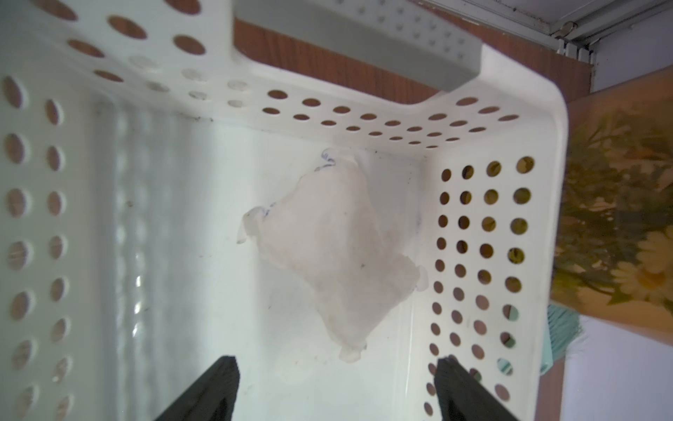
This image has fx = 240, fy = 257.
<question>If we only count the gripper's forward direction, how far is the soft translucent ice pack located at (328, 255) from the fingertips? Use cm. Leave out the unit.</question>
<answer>3.0</answer>
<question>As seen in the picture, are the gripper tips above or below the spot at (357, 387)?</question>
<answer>Above</answer>
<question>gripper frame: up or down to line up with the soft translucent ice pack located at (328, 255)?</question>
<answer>up</answer>
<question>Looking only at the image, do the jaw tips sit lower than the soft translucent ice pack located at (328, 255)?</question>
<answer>Yes</answer>
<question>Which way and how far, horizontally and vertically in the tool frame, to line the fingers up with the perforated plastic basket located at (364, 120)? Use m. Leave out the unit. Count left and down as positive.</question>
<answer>(-0.014, -0.080)</answer>
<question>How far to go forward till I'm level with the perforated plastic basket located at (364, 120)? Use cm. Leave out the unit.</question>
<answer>6.5</answer>
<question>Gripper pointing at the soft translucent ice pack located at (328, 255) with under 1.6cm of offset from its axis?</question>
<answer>No</answer>
